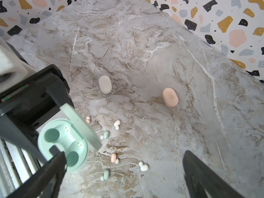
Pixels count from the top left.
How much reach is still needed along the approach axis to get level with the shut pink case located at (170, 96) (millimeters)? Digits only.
272
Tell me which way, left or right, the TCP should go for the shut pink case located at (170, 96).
right
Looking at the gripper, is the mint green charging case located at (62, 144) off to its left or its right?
left
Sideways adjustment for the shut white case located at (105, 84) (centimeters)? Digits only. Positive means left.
+6.1
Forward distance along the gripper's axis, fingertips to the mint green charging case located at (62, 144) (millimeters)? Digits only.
31
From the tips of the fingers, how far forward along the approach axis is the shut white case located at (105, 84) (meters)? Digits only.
0.312
